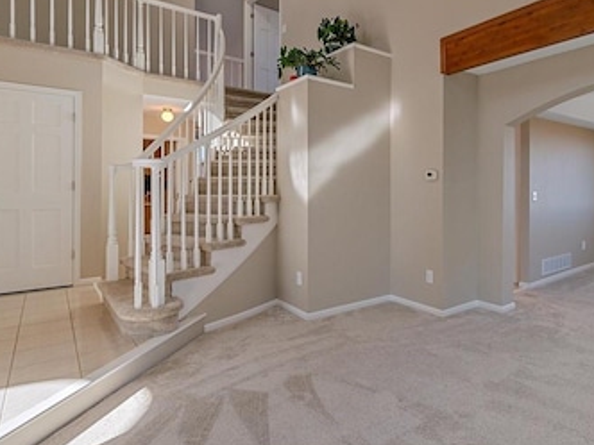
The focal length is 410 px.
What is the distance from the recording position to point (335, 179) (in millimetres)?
4038

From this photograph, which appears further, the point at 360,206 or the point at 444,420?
the point at 360,206

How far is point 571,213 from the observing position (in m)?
5.24

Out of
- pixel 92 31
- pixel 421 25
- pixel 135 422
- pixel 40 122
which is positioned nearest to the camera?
pixel 135 422

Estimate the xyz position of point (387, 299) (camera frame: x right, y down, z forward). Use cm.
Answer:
(103, 82, 440)

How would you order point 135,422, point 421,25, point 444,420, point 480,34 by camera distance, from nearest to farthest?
point 444,420, point 135,422, point 480,34, point 421,25

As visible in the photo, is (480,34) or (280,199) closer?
(480,34)

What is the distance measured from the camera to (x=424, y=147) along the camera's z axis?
3.88 meters

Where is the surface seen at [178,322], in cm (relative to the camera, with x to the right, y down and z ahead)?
(-82, 76, 365)

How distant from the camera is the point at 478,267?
3.97 meters

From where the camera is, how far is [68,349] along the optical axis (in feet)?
11.1

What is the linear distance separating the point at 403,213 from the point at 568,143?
3143 millimetres

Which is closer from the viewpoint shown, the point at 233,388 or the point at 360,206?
the point at 233,388

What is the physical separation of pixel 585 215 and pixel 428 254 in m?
3.55

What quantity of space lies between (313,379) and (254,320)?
138cm

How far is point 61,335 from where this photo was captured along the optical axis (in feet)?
12.1

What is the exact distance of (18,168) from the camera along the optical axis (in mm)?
5096

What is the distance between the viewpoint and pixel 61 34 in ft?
22.0

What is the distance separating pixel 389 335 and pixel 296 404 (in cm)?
122

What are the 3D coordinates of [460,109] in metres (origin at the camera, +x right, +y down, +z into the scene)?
(1.65, -1.13, 3.73)

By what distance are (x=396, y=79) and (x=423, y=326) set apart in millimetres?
2567

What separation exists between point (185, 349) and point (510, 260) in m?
2.98

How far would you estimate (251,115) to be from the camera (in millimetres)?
4060
